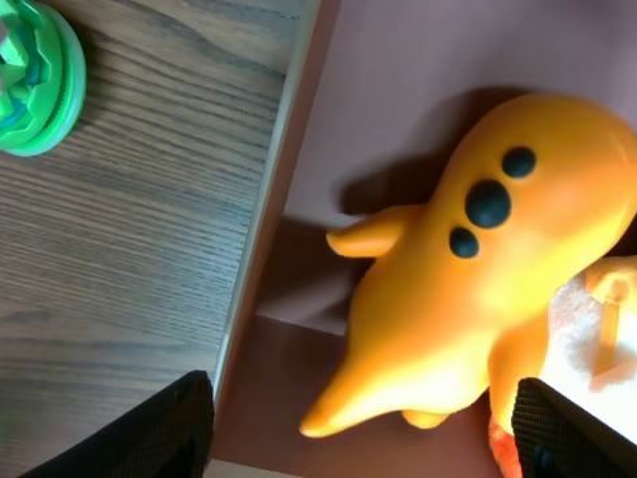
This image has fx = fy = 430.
A graduated filter darkens the photo progressively toward its bottom edge. Which of the green toy near <12, 57> or the orange toy near <528, 211> gets darkened more? Format: JSON
Answer:
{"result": "the orange toy"}
Which is nearer to bumping into the bottom border of the picture: the green toy near <12, 57> or the orange toy near <528, 211>? Format: JSON
Answer:
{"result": "the orange toy"}
After a horizontal flip of the picture, which one should I tell a viewer is the leftmost, the green toy near <12, 57> or the orange toy near <528, 211>? Format: JSON
Answer:
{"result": "the orange toy"}
If the camera image were accidentally flipped horizontally once, which side of the gripper would the orange toy near <528, 211> be on, right or left? Format: JSON
Answer:
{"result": "left"}
